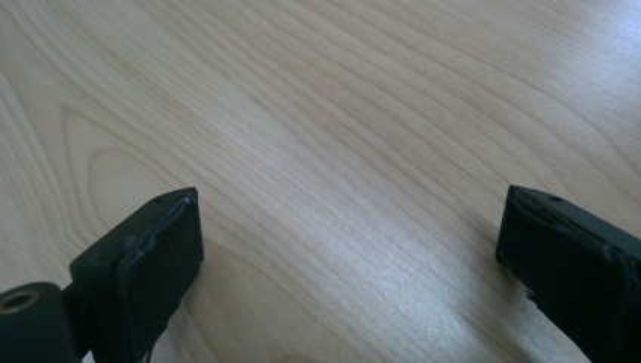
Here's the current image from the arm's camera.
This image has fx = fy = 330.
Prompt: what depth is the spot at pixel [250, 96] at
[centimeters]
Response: Around 13.3 cm.

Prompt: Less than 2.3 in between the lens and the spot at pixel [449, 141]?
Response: no

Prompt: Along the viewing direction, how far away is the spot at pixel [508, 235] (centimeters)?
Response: The depth is 8.1 cm.

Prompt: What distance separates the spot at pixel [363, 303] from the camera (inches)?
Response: Maybe 3.7 in.

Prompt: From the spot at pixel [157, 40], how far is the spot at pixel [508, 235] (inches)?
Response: Roughly 6.4 in in a straight line.

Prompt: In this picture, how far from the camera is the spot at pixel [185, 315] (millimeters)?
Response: Around 95 mm.

